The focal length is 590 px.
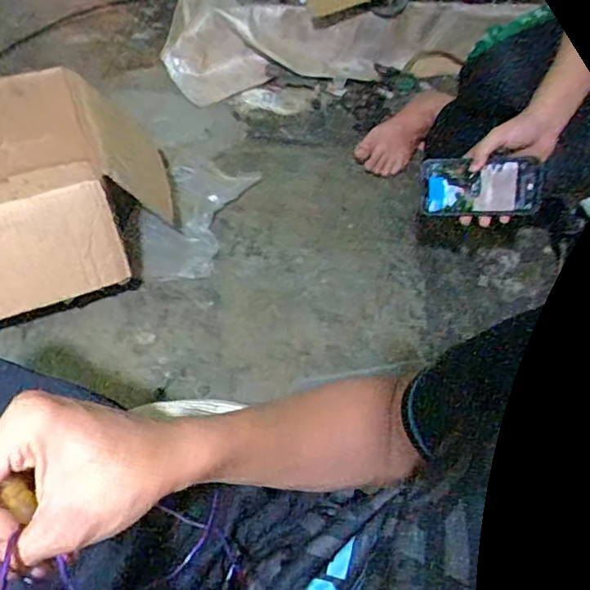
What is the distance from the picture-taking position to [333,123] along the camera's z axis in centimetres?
132.1

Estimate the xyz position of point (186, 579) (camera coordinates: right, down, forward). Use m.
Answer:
(-0.076, 0.200, 0.415)

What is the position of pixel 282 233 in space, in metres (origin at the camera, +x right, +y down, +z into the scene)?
(-0.024, -0.117, 1.120)

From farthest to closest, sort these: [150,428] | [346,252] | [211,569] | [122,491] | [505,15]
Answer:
[505,15] > [346,252] > [211,569] > [150,428] > [122,491]

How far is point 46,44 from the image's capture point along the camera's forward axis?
1470 millimetres

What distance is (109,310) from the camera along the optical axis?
1014mm

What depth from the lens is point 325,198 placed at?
1.17 m

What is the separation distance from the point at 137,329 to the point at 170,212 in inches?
9.86

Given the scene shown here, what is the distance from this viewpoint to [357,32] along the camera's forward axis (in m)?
1.29

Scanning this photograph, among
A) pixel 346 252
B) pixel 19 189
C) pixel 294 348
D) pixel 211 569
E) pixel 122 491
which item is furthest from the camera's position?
pixel 19 189

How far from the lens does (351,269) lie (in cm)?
107.5

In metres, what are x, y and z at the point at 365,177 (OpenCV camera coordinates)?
(0.142, -0.235, 1.185)

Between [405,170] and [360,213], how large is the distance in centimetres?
13.1

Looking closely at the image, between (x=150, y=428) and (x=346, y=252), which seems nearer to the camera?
(x=150, y=428)

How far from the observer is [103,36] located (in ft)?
5.02

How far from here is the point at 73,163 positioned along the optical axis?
1202 mm

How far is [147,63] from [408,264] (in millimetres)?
840

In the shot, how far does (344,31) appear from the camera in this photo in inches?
50.94

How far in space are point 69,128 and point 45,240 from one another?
0.36m

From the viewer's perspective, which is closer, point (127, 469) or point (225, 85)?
point (127, 469)

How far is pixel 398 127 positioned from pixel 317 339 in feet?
1.62

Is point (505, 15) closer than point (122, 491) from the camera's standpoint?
No

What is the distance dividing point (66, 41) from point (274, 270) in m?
0.90
